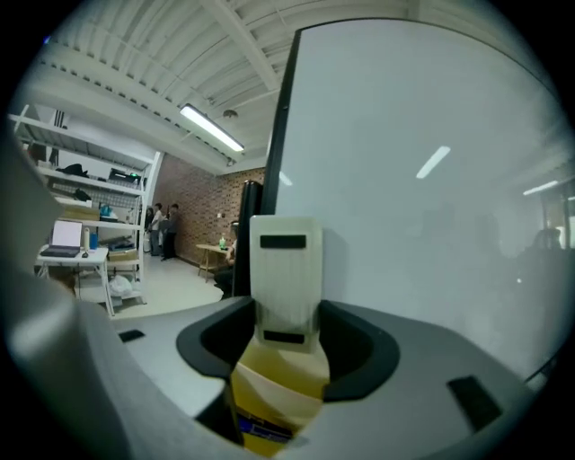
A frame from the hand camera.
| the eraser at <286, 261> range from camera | 10 cm |
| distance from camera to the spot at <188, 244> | 360 cm |
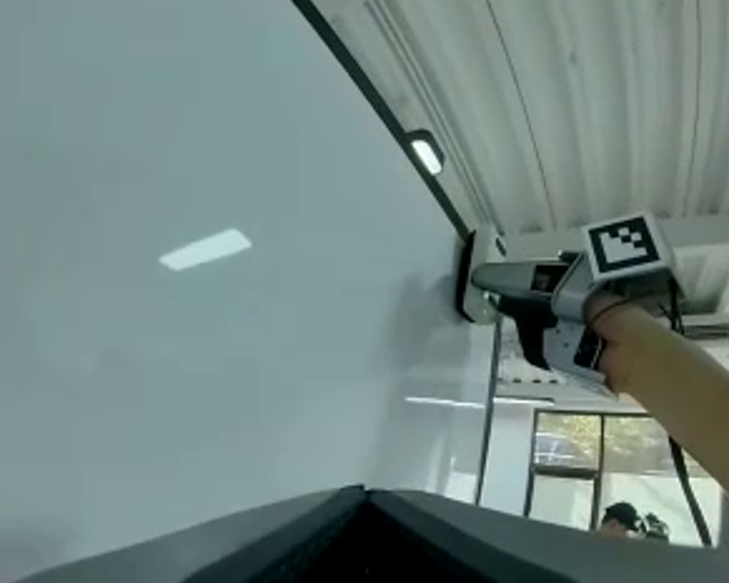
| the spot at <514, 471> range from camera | 463 cm |
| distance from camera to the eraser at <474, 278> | 41 cm |
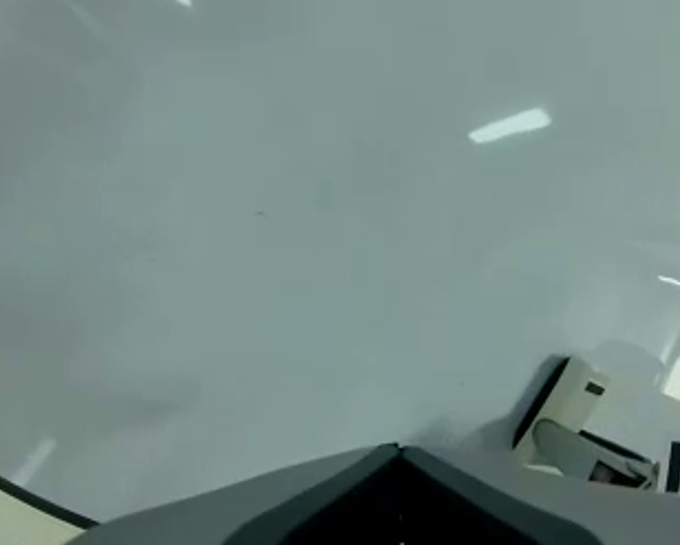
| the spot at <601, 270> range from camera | 29 cm |
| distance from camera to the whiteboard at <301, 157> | 24 cm |
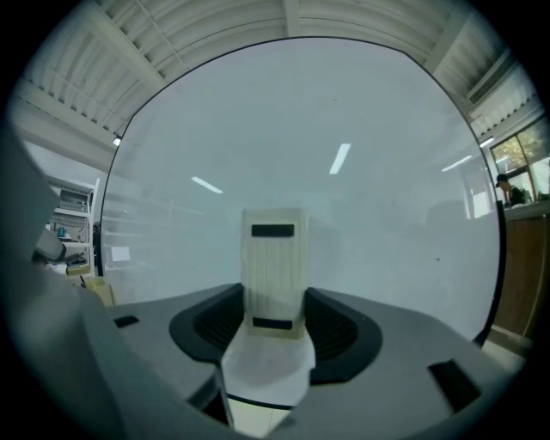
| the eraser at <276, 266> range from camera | 10 cm |
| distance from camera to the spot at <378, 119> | 16 cm |
